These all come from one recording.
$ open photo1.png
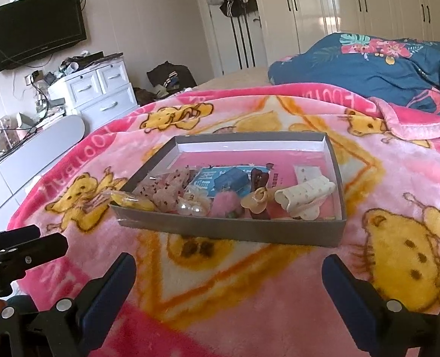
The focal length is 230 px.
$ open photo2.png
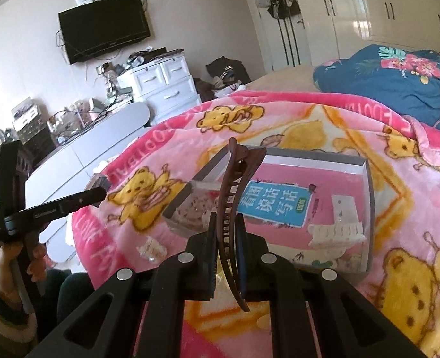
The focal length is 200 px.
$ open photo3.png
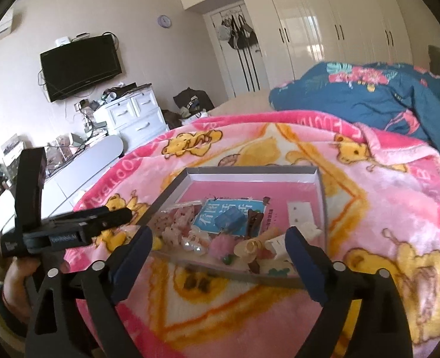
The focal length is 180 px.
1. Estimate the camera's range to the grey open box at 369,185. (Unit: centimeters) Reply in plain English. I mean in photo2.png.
It's 25.1 cm away.
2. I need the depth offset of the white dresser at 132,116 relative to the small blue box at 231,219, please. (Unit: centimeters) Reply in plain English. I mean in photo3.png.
The gap is 107.7 cm.
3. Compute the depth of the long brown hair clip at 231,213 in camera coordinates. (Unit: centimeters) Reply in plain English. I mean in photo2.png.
Its depth is about 10.4 cm.
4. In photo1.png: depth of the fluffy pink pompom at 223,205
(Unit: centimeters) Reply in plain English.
27.6 cm, roughly.
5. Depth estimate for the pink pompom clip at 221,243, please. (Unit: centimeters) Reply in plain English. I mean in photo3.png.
It's roughly 23.7 cm from the lens.
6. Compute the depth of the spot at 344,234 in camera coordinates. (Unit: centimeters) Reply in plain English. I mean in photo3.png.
21.9 cm.
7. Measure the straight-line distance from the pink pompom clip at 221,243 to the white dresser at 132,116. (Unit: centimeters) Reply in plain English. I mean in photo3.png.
About 148.7 cm apart.
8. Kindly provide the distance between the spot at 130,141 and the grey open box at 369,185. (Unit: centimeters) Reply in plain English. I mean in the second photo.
They're about 133.7 cm apart.
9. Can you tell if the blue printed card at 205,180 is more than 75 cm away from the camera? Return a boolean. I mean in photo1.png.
False
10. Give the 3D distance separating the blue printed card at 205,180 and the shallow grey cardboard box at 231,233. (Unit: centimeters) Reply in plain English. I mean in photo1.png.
About 14.2 cm, straight-line.
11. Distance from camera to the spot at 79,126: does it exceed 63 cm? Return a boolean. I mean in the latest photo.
True
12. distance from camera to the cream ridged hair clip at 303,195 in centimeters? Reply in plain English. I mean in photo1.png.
25.0 cm, roughly.
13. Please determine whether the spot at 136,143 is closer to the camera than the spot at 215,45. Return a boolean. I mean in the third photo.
True
